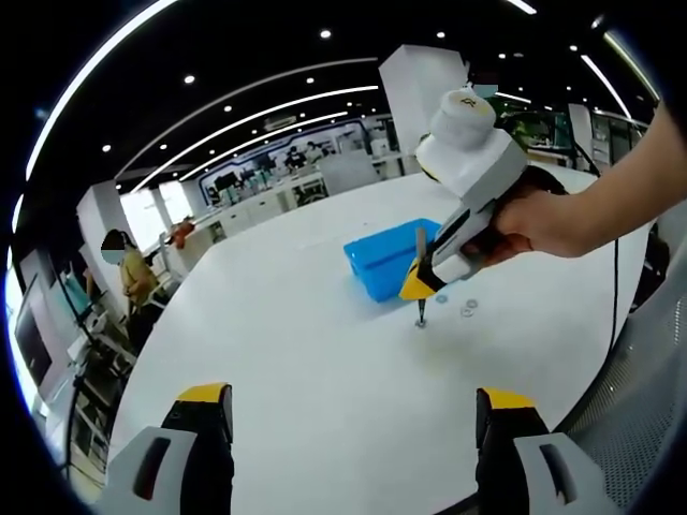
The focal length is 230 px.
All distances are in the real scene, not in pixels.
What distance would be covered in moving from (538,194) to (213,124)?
16.707 feet

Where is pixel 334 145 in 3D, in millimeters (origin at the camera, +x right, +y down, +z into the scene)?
(-528, -3191, 4716)

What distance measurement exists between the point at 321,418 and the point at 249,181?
5.799 meters

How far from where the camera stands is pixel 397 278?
31.4cm

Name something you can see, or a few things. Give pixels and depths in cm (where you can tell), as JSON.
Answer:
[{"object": "tweezers", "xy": [422, 310]}, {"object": "container", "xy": [382, 264], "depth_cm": 40.1}]

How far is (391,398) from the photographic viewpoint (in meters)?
0.198

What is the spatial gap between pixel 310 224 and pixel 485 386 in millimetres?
703

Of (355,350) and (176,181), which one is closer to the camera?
(355,350)

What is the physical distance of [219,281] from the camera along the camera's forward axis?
1.856 ft

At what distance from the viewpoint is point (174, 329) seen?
41.0 centimetres

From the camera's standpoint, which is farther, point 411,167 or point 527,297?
point 411,167

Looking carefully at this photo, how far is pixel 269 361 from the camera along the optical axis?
0.911 feet

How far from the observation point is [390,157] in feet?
9.540

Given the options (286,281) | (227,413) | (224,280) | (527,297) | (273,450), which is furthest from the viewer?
(224,280)

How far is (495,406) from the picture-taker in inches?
2.86

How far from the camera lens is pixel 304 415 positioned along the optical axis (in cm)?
20.0

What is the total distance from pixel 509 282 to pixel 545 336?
0.359ft

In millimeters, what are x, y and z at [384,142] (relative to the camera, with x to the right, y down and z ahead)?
(460, -2233, 3191)
